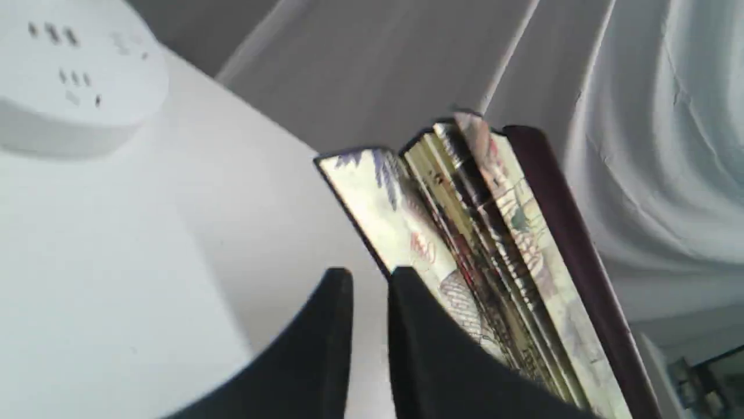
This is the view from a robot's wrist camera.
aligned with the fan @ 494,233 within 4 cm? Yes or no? no
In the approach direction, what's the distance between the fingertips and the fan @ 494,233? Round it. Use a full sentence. The along-axis distance from the fingertips to the fan @ 494,233 works out to 14 cm.
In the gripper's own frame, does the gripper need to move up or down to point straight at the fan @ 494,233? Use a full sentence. In the gripper's frame, the vertical direction toward the fan @ 494,233 is down.
